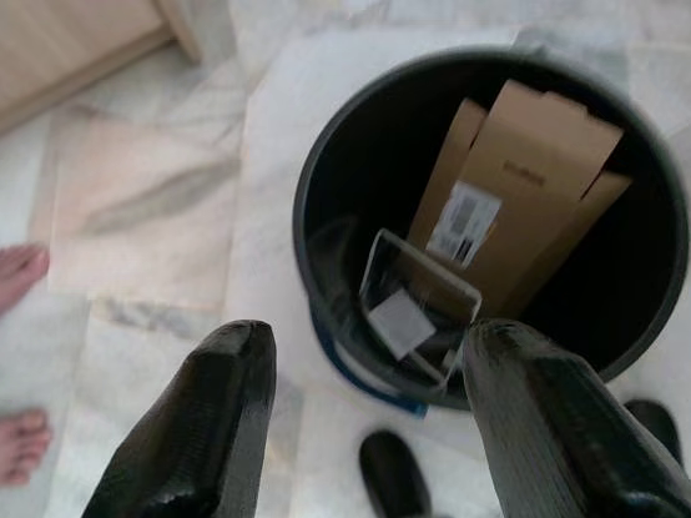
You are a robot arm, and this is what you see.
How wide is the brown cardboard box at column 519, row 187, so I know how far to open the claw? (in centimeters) The brown cardboard box at column 519, row 187: about 21.4 centimeters.
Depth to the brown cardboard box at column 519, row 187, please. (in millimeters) The depth is 466 millimeters.
